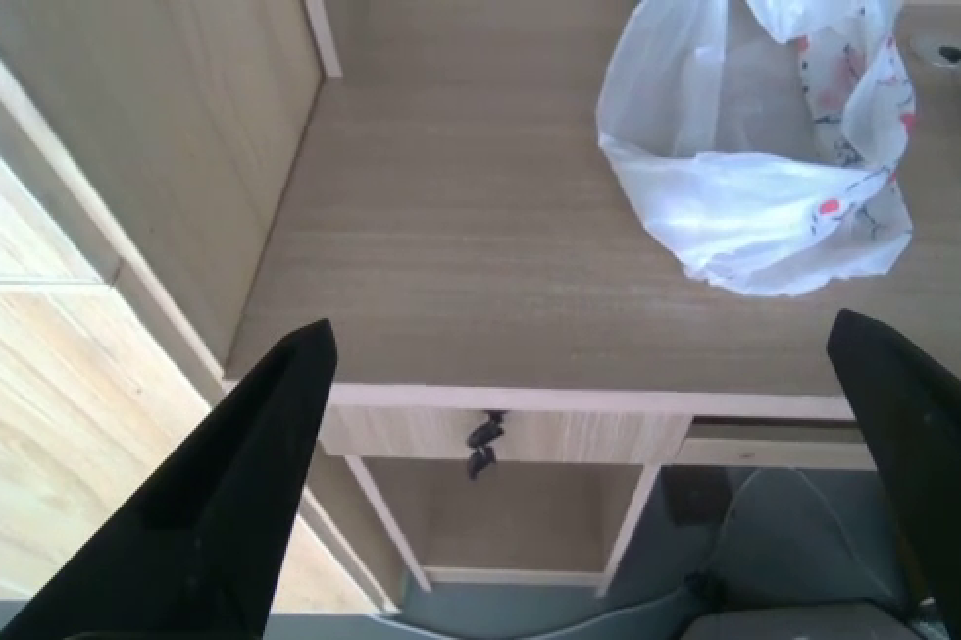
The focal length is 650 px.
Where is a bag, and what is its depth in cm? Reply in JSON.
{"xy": [758, 101], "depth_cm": 56.8}
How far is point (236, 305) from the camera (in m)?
0.435
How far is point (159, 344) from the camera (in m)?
0.360
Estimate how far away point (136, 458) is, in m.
0.490
